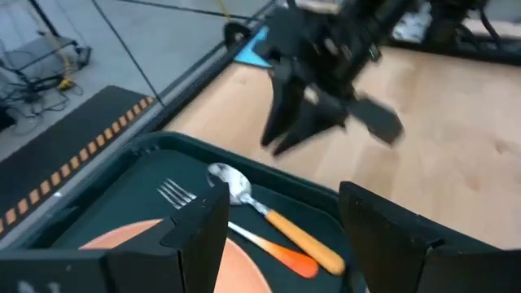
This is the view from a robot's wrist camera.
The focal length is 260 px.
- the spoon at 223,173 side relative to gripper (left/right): left
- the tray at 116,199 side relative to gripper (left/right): left
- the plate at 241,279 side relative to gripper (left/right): left
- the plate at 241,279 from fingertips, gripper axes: 32 mm to the left, 162 mm down and 110 mm forward
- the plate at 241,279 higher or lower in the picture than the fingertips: lower
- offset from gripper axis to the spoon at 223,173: 65 mm to the left and 100 mm down
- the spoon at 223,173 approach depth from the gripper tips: 231 mm
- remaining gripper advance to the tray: 218 mm
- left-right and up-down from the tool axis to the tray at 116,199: 212 mm to the left and 134 mm down
